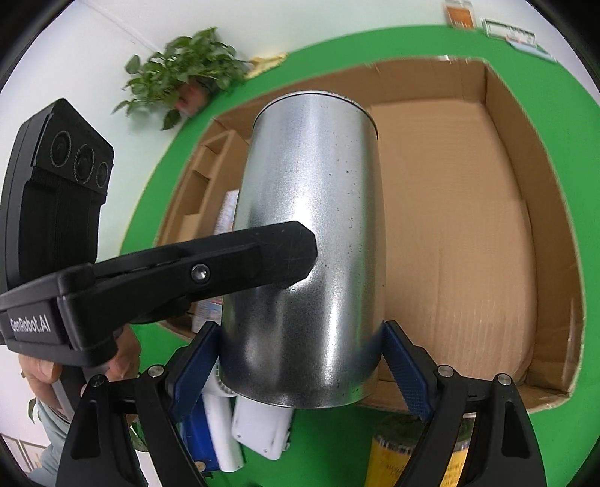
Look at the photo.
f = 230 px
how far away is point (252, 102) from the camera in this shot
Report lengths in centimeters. 31.3 centimeters
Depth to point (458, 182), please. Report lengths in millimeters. 195 millimeters
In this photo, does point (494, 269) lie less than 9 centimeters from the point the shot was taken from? nope
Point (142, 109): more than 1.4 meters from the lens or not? nope
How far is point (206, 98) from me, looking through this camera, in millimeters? 689 millimeters
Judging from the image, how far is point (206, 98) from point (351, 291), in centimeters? 96.6 centimeters
